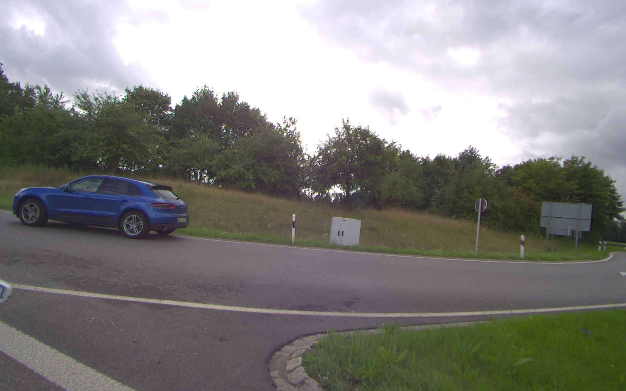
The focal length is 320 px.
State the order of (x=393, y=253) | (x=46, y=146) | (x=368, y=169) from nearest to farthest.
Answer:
(x=393, y=253) < (x=368, y=169) < (x=46, y=146)

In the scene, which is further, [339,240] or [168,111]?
[168,111]

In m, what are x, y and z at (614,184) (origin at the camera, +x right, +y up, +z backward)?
(45.85, 2.90, -49.14)

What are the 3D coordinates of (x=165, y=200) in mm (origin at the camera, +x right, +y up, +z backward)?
(-4037, 101, -8705)

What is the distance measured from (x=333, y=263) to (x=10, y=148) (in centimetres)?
2833

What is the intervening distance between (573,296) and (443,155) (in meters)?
42.1

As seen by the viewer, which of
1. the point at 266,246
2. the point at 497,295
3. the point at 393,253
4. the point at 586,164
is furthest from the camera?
the point at 586,164

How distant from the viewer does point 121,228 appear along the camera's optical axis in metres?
8.63

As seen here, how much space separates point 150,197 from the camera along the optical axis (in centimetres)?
867

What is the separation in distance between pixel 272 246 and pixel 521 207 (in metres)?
30.2

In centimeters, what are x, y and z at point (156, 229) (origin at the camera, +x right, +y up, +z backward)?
(-423, -64, -862)

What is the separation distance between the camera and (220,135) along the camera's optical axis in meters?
43.4

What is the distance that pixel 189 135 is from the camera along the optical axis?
118 ft

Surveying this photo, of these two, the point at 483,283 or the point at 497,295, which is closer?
the point at 497,295

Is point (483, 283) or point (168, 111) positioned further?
point (168, 111)

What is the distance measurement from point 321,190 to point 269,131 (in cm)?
674

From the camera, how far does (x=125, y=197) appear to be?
28.2 feet

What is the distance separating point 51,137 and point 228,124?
17.0 meters

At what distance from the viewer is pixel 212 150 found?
31.9 m

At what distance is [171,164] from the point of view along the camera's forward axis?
29.8m

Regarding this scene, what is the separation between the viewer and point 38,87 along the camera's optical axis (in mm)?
36040

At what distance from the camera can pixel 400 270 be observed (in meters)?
8.57

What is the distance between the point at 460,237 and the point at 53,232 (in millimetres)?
21282
